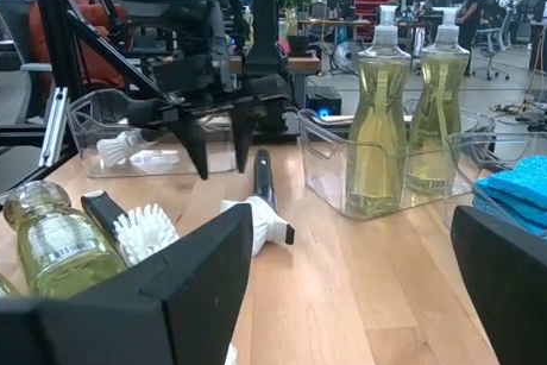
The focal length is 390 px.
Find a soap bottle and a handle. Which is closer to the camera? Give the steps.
Soap bottle: pixel (435, 123), depth ≈ 52.3 cm
Handle: pixel (102, 209), depth ≈ 39.3 cm
Comparison: 39.3 < 52.3
Answer: handle
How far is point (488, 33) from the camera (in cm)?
438.4
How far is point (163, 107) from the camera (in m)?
0.426
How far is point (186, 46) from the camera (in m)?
0.404
